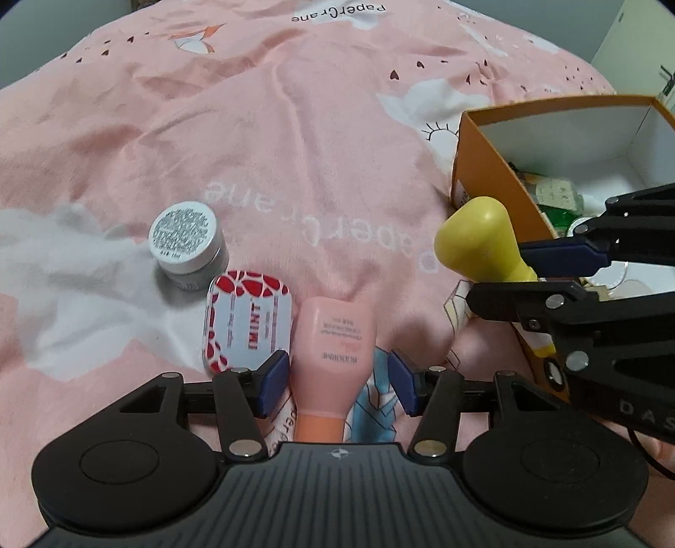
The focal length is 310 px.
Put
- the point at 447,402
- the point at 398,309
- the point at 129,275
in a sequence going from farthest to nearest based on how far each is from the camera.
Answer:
1. the point at 398,309
2. the point at 129,275
3. the point at 447,402

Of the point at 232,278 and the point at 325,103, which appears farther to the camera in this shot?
the point at 325,103

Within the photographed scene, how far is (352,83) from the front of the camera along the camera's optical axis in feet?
0.87

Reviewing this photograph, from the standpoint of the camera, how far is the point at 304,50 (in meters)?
0.28

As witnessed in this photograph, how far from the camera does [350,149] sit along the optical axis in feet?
0.76

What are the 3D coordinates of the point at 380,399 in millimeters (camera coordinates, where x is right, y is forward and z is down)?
(25, 182, 72)

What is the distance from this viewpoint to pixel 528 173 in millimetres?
258

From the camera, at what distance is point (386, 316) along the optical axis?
0.20 m

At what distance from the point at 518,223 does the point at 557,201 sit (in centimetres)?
11.9

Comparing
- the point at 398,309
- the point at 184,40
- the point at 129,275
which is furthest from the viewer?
the point at 184,40

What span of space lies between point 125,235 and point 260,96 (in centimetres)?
17.2

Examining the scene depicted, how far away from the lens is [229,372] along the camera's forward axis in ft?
0.34

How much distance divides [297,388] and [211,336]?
0.169ft

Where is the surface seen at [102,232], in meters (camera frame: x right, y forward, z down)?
(-0.138, 0.143, -0.029)

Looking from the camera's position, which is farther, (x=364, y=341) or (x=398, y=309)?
(x=398, y=309)

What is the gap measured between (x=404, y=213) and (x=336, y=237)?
5.8 cm

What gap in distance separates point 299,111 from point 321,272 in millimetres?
152

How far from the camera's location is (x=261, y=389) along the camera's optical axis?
106mm

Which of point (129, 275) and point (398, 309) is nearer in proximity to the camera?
point (129, 275)

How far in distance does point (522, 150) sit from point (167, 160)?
0.953 feet

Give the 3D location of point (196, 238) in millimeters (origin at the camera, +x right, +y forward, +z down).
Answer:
(-74, 150, -22)

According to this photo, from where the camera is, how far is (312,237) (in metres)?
0.20

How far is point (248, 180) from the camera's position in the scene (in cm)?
20.3
